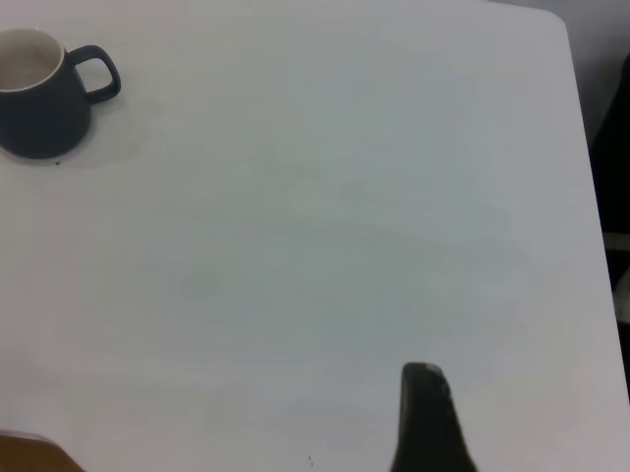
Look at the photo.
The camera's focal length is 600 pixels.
Question: point [513, 367] further than 1 metre from cam
A) Yes
B) No
Answer: B

Question: How much larger is the depth of point [107, 109] than that of point [372, 375]?
A) 0.156 metres
B) 0.110 metres
C) 0.315 metres
D) 0.222 metres
Answer: B

Question: Quick one: depth of point [289, 200]?
A) 0.557 metres
B) 0.206 metres
C) 0.339 metres
D) 0.125 metres
Answer: A

Question: distance from camera to point [117, 357]?
A) 0.471 metres
B) 0.215 metres
Answer: A

Question: Checking: how far is point [534, 107] from my camera right now?
A) 0.640 metres
B) 0.305 metres
Answer: A

